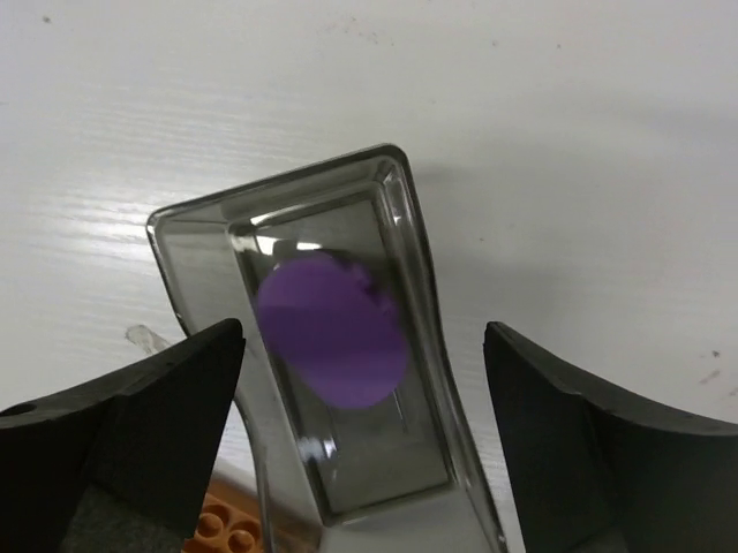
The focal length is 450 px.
1. I want to know how far the point at (688, 36) is from the camera. Give it in mm. A rough figure will do. Number only.
194
2. Compute the depth of the point at (181, 57) in camera coordinates. Give it in mm. A rough figure will do. Number only.
188
3. How much is the distance from the point at (468, 289) to the point at (712, 31) (mm)? A rough figure will do. Number only.
153
4. Can you tell me which is farther away, the point at (494, 349) or the point at (597, 363)?
point at (597, 363)
5. depth of the point at (468, 289)
Give it in mm. A rough figure will do. Number only.
203
6. So how far away from us is the point at (712, 31) in this picture (mm)? A rough figure will do. Number only.
194
